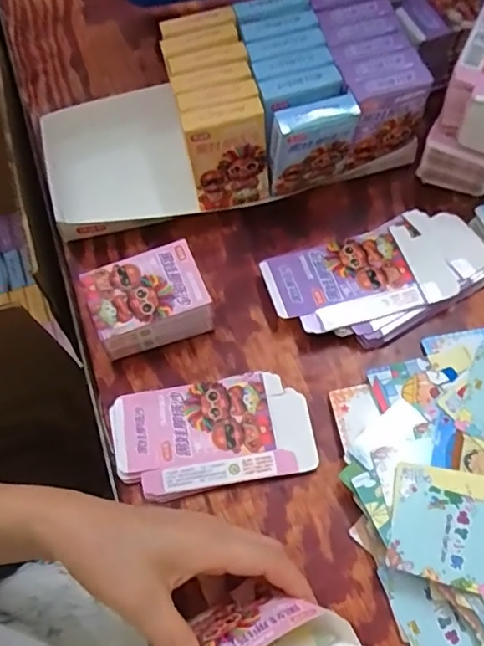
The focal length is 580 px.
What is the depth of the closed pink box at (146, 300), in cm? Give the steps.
Edges: (92, 321), (204, 282)
Actual span: about 9.8 cm
Apparent span = sqrt((204 - 92)^2 + (321 - 282)^2) = 119 px
Depth = focal length * actual span / apparent span = 580 * 9.8 / 119 = 47.8 cm
